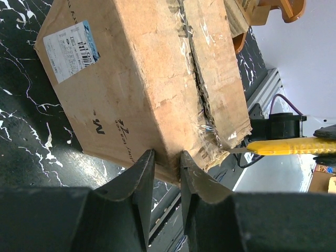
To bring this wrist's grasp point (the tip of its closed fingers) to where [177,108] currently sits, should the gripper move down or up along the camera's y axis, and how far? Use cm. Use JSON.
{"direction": "up", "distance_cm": 3.3}

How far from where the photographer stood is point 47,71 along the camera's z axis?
0.25m

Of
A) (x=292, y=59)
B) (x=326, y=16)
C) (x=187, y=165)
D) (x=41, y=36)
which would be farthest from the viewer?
(x=292, y=59)

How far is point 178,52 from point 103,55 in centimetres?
5.1

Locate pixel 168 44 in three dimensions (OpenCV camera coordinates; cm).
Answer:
(0.0, -5.3, 13.1)

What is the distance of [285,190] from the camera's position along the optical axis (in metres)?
0.76

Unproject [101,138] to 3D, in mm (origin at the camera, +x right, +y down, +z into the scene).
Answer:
(-70, 11, 213)

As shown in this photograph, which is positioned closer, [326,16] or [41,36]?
[41,36]

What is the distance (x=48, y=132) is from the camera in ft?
0.91

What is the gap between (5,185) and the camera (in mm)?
247

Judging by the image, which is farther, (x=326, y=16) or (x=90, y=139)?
(x=326, y=16)

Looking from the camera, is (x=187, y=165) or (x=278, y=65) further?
(x=278, y=65)

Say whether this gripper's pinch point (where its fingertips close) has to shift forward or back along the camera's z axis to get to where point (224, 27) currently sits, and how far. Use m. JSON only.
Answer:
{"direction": "forward", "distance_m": 0.021}

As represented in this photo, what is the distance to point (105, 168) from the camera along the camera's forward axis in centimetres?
32.8

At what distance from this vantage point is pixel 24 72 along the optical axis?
0.26 m

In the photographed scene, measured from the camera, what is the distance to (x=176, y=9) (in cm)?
13.6

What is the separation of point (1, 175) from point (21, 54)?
15.3cm

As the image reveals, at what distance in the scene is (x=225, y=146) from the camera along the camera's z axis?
0.560ft

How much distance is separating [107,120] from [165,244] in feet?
1.07

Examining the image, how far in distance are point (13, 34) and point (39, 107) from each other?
0.10 metres

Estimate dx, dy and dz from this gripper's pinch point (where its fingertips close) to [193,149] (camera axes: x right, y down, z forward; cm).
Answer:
(2.0, -0.3, 0.0)

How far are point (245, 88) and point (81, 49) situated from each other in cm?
54.7

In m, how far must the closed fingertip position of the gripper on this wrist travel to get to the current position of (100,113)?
0.07

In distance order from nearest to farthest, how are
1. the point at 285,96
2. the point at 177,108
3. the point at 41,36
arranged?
the point at 177,108 → the point at 41,36 → the point at 285,96

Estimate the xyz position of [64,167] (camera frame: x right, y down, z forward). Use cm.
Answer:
(-14.9, 5.7, 28.9)

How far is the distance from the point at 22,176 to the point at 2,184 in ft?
0.07

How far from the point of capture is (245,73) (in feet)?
2.01
